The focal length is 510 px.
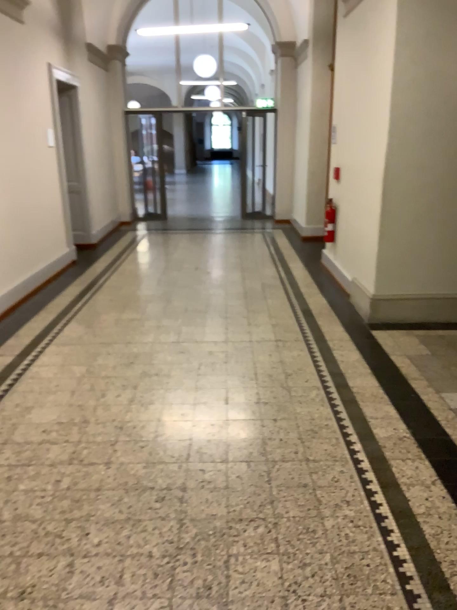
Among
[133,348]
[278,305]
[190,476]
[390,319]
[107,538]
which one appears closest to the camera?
[107,538]

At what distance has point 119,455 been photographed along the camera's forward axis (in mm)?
2643

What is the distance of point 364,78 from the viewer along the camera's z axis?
4.70 metres

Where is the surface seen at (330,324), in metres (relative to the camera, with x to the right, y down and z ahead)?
(0.89, 0.22, 4.43)

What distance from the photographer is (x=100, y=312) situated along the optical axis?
15.7ft

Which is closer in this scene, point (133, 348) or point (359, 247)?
point (133, 348)

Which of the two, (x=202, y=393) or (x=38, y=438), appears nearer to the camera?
(x=38, y=438)

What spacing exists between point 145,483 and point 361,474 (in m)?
1.04

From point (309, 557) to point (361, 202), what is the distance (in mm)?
3392

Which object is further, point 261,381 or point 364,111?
point 364,111

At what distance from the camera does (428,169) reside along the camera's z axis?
13.8 feet

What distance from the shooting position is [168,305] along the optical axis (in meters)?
4.99

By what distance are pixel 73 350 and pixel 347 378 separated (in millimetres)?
2062

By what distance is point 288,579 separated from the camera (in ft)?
6.25

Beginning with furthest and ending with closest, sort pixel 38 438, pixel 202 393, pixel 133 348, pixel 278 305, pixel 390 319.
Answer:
1. pixel 278 305
2. pixel 390 319
3. pixel 133 348
4. pixel 202 393
5. pixel 38 438

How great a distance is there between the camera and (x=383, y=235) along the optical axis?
4320 mm

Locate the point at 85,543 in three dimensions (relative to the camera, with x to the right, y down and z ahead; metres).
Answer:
(-0.57, 0.99, 2.07)

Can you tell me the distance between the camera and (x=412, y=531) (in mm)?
2107

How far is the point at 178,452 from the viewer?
8.73 feet

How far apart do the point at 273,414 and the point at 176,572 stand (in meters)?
1.23

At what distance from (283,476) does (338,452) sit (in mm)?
353

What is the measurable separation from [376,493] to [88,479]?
4.44ft

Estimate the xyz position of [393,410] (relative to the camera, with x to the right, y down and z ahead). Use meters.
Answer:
(0.98, 0.66, 3.05)
